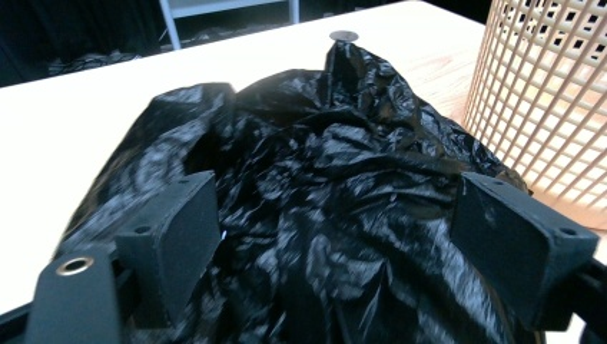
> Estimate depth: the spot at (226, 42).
That's 48.8 centimetres.
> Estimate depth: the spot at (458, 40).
That's 49.4 centimetres.
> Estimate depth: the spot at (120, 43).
That's 171.5 centimetres.
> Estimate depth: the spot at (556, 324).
That's 6.5 centimetres.
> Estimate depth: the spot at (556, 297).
That's 6.3 centimetres.
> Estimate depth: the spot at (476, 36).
That's 50.8 centimetres.
